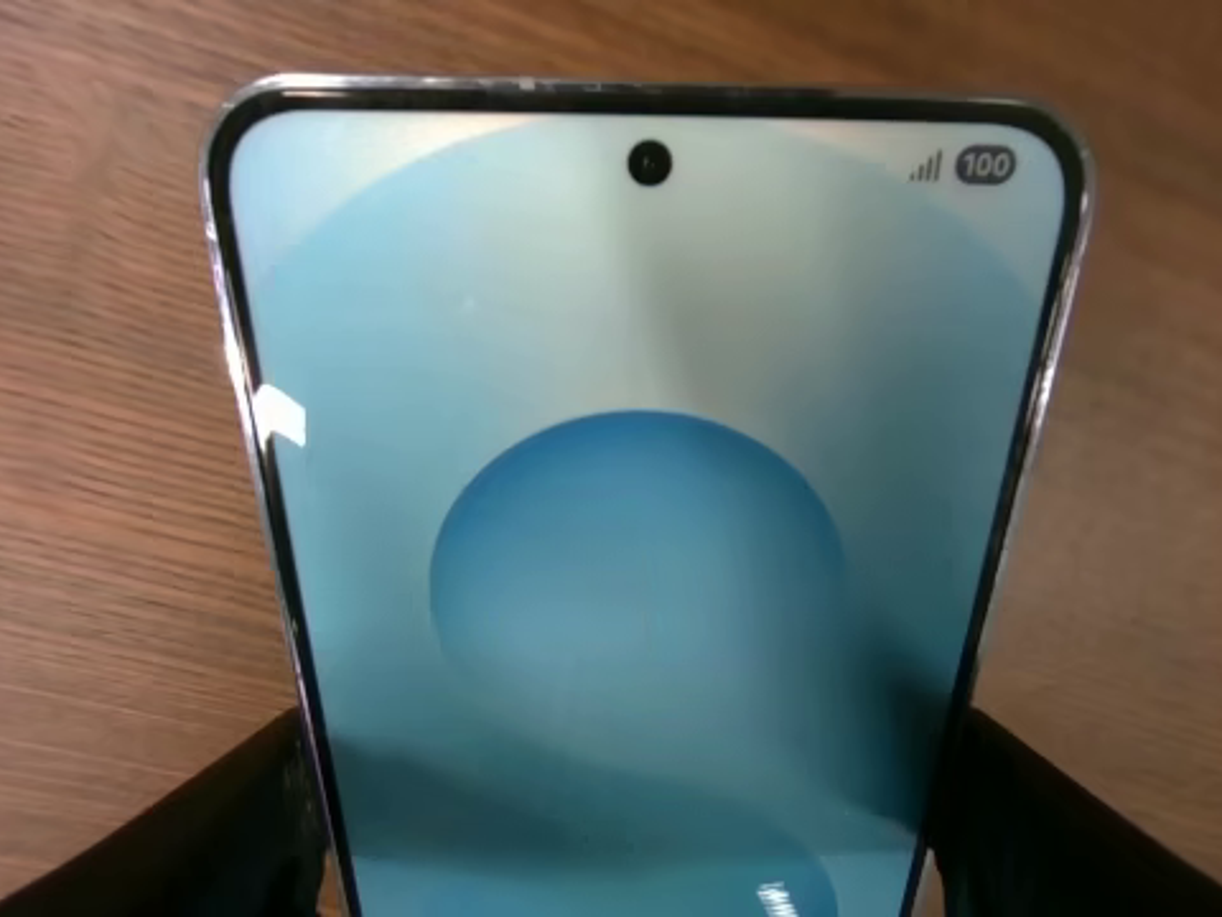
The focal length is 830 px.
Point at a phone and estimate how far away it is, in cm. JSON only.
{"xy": [645, 322], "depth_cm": 6.9}
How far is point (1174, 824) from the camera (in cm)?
23.4
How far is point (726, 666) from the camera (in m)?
0.083
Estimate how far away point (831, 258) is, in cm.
6.7
